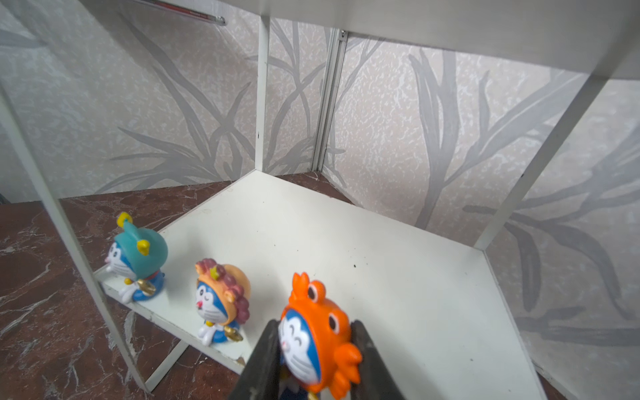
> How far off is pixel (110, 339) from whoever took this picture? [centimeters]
26.7 cm.
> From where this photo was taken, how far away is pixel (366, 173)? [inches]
24.1 in.
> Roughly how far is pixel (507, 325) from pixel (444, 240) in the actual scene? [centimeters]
9.2 cm.
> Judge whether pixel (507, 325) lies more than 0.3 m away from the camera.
Nope.
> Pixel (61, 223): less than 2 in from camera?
Nope.
